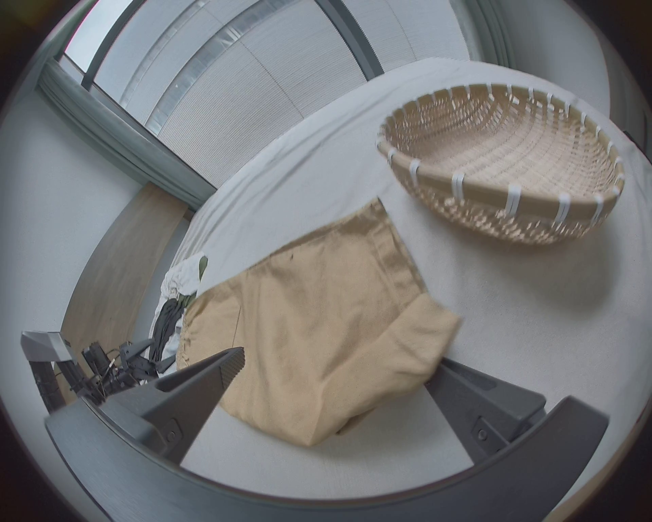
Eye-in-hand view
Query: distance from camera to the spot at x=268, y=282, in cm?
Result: It's 25.8 cm away.
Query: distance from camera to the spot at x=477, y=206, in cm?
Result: It's 8.6 cm away.
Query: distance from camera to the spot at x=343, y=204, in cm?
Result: It's 26.4 cm away.
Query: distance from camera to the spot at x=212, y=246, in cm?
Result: It's 54.1 cm away.
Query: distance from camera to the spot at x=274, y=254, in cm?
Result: It's 28.8 cm away.
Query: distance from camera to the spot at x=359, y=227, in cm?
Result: It's 20.8 cm away.
